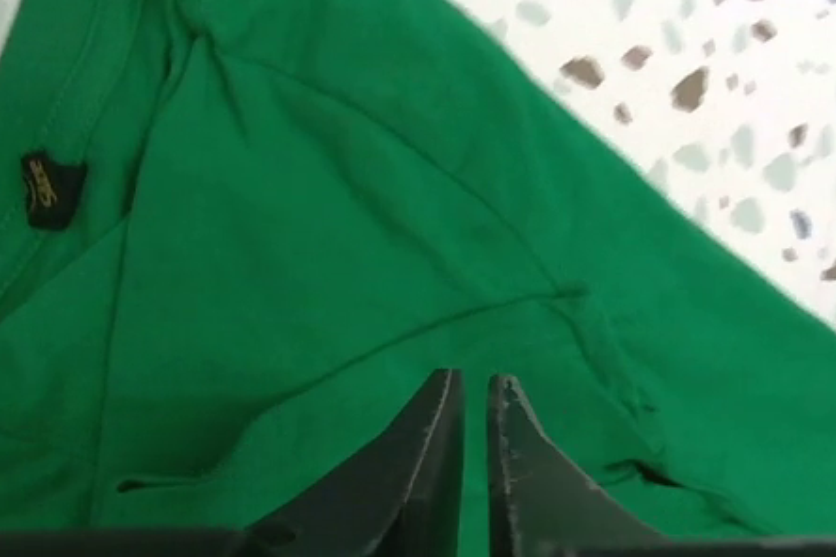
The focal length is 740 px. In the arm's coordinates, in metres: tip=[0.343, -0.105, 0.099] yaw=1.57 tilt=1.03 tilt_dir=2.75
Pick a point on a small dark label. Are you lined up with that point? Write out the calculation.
Small dark label: at (53, 183)
Where the gripper would land, going straight down: (346, 370)
Offset right in the picture ≈ -0.074 m
Offset up in the picture ≈ 0.047 m
Picture right, in the arm's axes = (cos(yaw), sin(yaw)) = (cos(1.57), sin(1.57)) = (0.001, 1.000)
Picture up, in the arm's axes = (-sin(yaw), cos(yaw)) = (-1.000, 0.001)
Move = offset right × picture right + offset up × picture up = -0.074 × (0.001, 1.000) + 0.047 × (-1.000, 0.001) = (-0.047, -0.074) m
Goal = tip + move = (0.343, -0.105) + (-0.047, -0.074) = (0.296, -0.179) m
Length of the move = √((-0.047)² + (-0.074)²) = 0.088 m
Lined up (within 0.02 m)? 0.088 ≥ 0.02, so no
